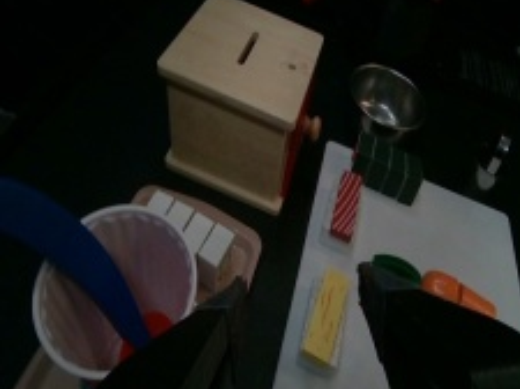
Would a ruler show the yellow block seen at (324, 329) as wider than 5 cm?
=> no
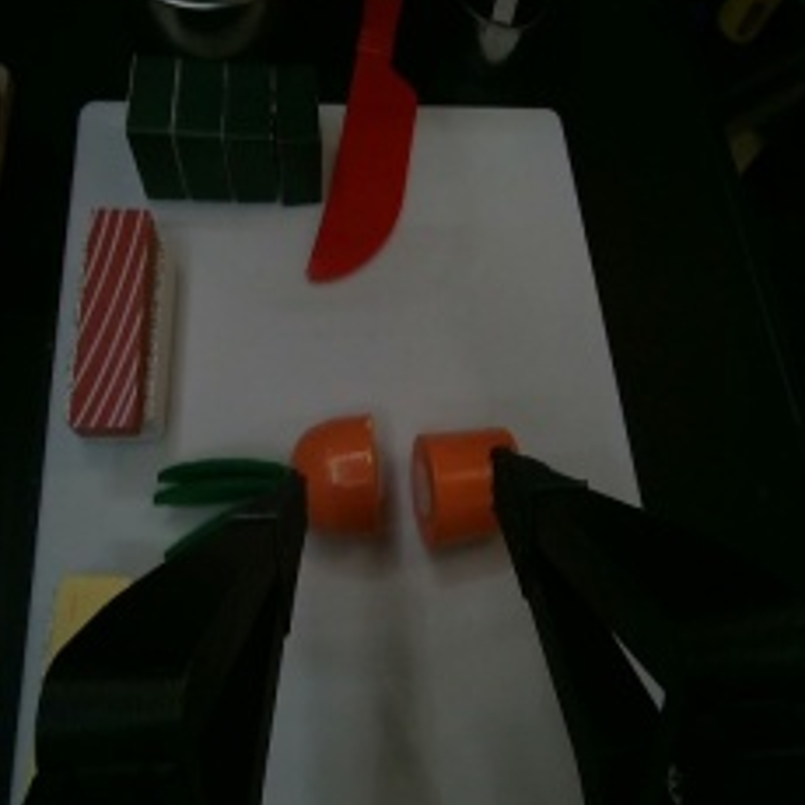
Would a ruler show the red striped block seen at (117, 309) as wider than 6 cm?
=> no
